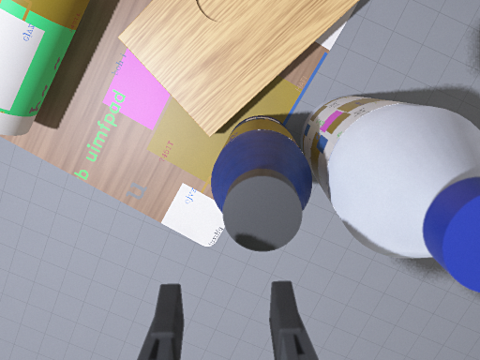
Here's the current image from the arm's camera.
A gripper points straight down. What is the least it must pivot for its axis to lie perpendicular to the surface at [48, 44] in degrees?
66
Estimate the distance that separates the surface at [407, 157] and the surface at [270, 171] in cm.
4.9
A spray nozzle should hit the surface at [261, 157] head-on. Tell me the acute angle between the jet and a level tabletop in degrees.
22
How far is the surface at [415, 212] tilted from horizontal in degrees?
65
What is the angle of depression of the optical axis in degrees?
76
